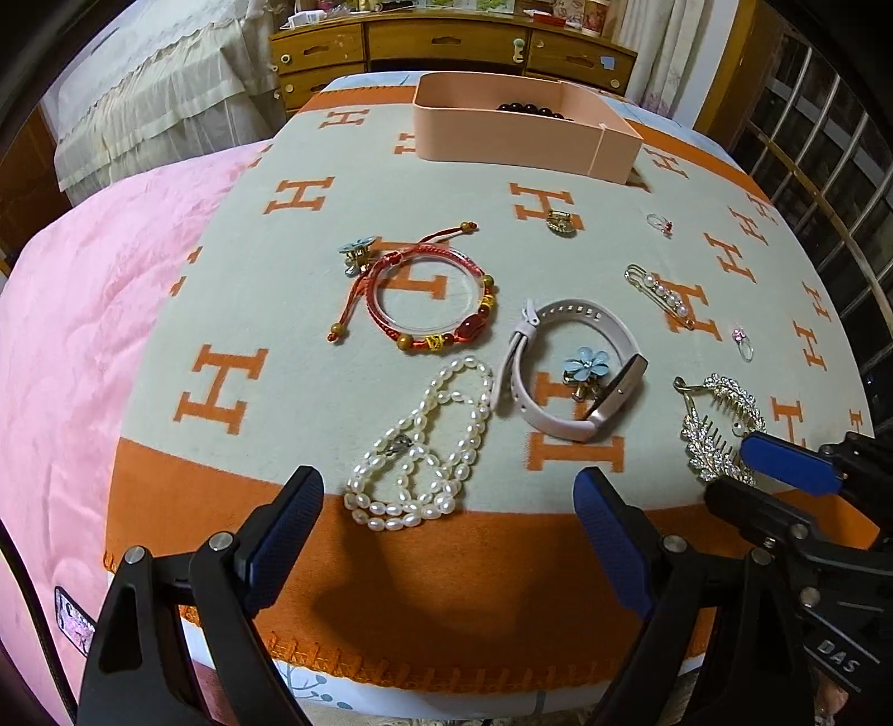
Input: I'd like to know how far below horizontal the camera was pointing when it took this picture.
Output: Approx. 63°
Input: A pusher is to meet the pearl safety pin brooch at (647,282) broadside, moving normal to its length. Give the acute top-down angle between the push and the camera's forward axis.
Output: Approx. 47°
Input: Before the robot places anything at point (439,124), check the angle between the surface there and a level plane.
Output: Approx. 90°
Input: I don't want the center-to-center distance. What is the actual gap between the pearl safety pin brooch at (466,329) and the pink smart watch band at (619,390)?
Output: Approx. 0.6 inches
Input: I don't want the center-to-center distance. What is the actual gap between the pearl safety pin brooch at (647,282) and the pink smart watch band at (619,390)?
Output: Approx. 1.5 inches
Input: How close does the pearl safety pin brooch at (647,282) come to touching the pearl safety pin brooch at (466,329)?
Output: Approx. 3.4 inches
